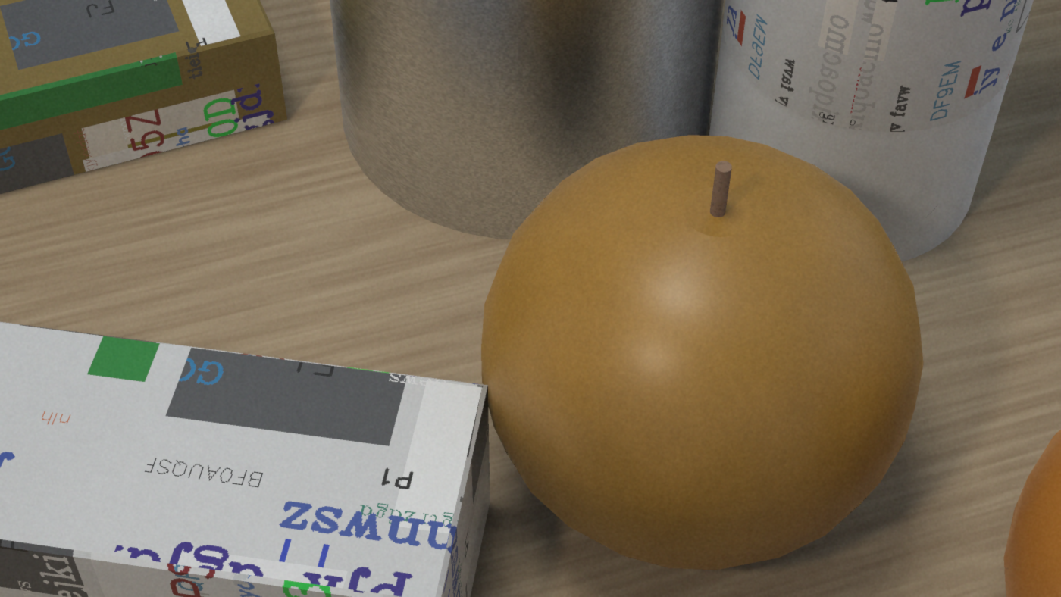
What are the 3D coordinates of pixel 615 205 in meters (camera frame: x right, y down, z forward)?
(0.014, -0.015, 0.266)

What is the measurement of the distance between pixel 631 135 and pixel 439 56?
0.150ft

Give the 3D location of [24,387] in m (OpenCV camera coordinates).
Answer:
(-0.087, 0.015, 0.279)

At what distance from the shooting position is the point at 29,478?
0.877ft

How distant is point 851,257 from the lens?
0.862 feet

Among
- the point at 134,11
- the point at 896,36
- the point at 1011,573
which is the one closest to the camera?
the point at 1011,573

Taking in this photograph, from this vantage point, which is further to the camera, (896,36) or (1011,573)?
(896,36)

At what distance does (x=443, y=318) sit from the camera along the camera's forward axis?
0.339m

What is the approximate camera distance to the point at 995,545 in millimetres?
304

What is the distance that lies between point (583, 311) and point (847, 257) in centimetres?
4.4

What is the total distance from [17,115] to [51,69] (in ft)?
0.040

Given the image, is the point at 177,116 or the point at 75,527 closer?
the point at 75,527

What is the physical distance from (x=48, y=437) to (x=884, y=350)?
139mm

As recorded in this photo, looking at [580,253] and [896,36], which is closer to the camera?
[580,253]

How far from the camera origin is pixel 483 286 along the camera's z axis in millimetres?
345

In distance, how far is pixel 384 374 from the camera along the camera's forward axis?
282 mm

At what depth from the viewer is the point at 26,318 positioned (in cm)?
33.8

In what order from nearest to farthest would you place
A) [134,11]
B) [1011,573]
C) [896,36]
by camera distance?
[1011,573] → [896,36] → [134,11]

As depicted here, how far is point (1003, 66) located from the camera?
31.9cm

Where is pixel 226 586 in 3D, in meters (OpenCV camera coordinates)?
(-0.048, 0.046, 0.258)

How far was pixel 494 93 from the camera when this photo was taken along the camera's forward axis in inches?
12.67

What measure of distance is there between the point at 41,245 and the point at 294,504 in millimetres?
119

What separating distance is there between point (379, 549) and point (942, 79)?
0.140m
